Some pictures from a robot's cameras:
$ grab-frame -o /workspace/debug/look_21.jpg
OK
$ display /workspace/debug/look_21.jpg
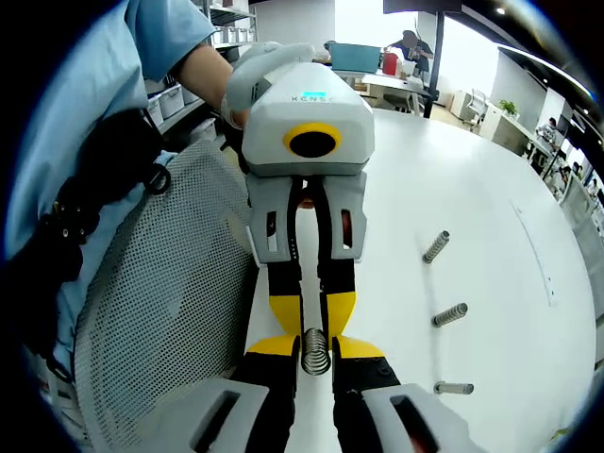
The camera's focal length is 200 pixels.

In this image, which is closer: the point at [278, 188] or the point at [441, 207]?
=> point at [278, 188]
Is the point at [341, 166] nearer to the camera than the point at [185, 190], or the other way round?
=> point at [341, 166]
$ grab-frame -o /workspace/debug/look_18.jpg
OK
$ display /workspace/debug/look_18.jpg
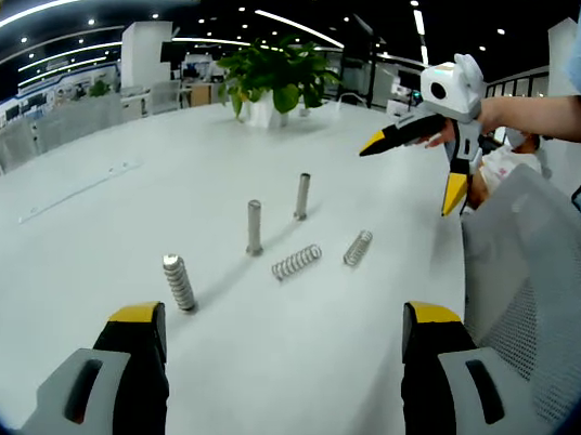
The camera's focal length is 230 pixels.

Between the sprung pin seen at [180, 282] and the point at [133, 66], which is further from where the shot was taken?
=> point at [133, 66]
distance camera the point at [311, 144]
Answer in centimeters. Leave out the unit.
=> 57.5
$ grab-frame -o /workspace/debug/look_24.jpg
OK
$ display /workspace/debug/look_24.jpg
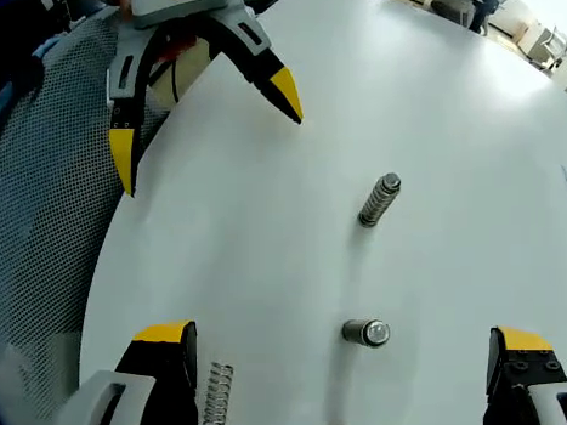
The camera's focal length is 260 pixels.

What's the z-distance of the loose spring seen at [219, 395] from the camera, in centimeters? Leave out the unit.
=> 14.1
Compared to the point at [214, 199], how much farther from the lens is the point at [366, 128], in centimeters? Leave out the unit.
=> 3.2
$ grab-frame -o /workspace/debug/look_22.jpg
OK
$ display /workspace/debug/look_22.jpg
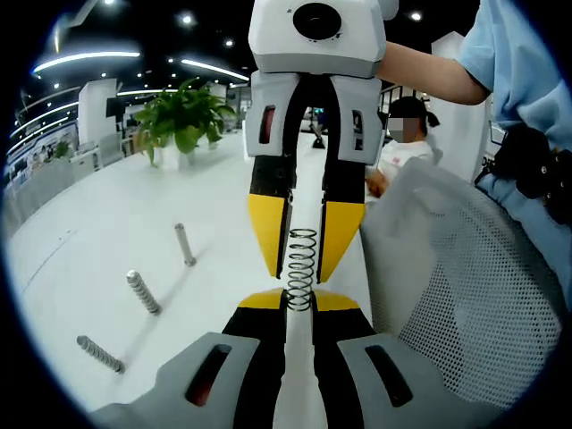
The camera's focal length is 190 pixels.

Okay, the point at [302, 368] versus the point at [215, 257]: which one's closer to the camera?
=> point at [302, 368]
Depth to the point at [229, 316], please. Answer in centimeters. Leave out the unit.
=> 16.2
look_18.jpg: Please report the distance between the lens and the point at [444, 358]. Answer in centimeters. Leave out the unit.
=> 5.6
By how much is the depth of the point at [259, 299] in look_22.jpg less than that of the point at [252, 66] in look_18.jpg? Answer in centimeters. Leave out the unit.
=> 44.5
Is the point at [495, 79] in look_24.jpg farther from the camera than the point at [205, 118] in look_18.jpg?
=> No
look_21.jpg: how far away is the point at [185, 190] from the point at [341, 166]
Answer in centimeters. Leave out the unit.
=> 18.5
